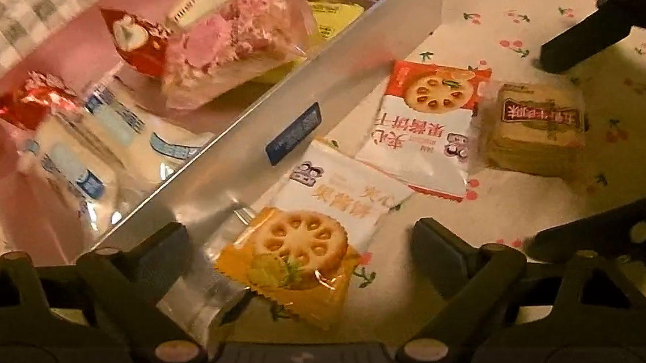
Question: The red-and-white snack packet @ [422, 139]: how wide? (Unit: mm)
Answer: Approximately 46 millimeters.

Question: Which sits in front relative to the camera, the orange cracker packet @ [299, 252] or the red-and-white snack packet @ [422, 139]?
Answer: Closer: the orange cracker packet

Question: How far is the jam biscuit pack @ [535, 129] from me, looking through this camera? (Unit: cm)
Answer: The jam biscuit pack @ [535, 129] sits about 15.4 centimeters away.

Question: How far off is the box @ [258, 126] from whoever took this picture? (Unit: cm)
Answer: Estimated at 16.6 centimeters.

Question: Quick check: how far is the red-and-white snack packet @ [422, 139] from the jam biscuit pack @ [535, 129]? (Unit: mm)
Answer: The distance is about 50 millimeters.

